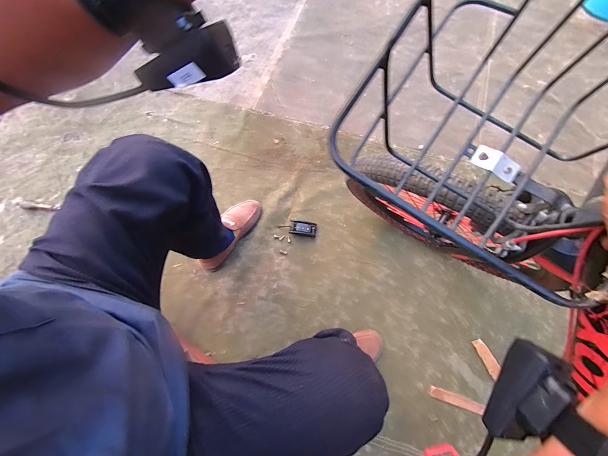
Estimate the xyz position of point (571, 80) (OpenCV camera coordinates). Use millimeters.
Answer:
(1025, -566, 1072)

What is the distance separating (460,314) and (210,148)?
988mm

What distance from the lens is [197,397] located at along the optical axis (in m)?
0.34

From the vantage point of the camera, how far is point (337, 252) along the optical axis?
88.2 cm

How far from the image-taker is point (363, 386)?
0.33 meters

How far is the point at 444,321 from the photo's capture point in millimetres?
809

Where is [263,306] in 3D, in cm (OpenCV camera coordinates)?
(-11.8, 22.7, 81.6)

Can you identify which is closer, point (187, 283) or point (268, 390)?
point (268, 390)

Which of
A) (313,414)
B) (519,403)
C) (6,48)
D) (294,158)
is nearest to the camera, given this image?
(6,48)

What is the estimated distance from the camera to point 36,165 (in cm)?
100.0

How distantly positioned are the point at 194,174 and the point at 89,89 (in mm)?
1005

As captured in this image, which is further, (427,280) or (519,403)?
(427,280)

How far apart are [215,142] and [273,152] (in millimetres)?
222

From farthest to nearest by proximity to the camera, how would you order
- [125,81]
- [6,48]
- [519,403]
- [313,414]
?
[125,81] > [313,414] > [519,403] > [6,48]

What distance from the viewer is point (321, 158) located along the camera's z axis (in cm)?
99.2

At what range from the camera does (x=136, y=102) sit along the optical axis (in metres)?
1.06

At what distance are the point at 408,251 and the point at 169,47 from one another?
2.672ft

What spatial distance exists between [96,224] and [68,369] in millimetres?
234

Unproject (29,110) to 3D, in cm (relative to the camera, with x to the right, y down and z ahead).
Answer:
(-101.9, -43.7, 103.8)

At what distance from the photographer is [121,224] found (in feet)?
1.32

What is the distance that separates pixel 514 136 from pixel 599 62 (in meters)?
1.29

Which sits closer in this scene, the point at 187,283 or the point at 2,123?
the point at 187,283

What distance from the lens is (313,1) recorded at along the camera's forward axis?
1.21 meters
